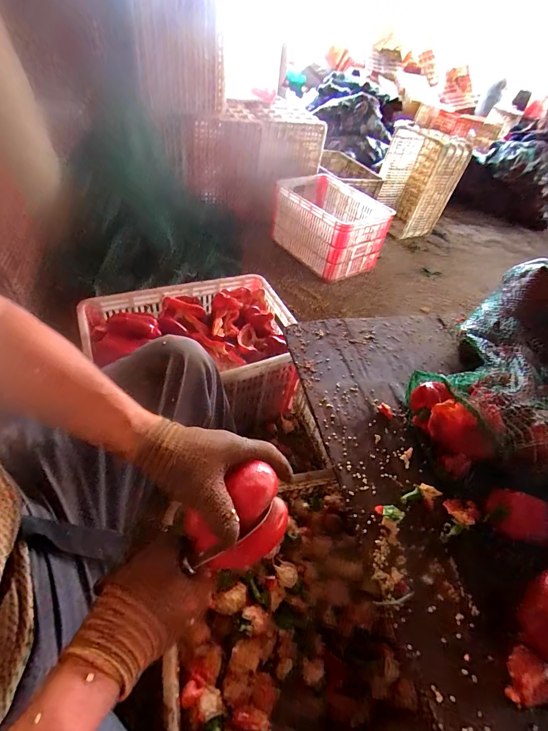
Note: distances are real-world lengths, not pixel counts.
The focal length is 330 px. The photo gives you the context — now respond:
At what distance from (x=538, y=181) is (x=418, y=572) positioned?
2.649 m

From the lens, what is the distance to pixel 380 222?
142.0 centimetres

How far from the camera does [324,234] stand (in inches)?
55.07

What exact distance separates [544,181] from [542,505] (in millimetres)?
2506

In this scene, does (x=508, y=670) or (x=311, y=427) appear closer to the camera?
(x=508, y=670)

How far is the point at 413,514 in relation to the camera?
501 millimetres

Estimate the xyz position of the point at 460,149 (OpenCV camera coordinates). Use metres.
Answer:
(0.881, -1.025, 1.558)

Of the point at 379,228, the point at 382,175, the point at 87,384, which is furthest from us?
the point at 382,175

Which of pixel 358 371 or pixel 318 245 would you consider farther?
pixel 318 245

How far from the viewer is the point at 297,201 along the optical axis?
143.3 centimetres

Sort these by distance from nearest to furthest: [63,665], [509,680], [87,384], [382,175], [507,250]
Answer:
1. [63,665]
2. [87,384]
3. [509,680]
4. [382,175]
5. [507,250]

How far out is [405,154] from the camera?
1.719 metres

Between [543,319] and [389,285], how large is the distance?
3.073ft

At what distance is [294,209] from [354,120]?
3.573 ft

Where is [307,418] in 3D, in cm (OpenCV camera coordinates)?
(9.4, 14.8, 91.4)

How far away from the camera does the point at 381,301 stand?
4.990ft

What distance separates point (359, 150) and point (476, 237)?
3.168ft

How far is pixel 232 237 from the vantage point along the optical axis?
1.765 m

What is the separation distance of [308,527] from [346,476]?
0.143m

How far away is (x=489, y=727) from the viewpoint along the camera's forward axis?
1.188 feet

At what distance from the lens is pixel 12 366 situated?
31.9cm

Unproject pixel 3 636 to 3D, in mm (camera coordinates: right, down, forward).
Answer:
(-227, 227, 276)

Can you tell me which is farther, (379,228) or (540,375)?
(379,228)
